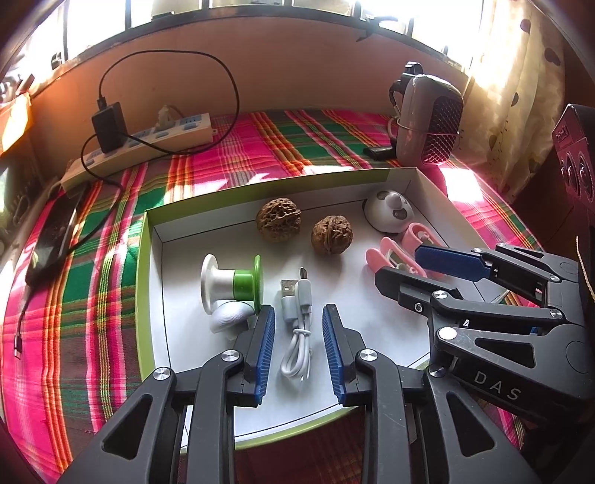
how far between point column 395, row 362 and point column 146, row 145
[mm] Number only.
346

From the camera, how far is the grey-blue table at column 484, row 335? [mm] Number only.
Not in view

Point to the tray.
column 148, row 294

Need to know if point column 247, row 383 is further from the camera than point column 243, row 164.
No

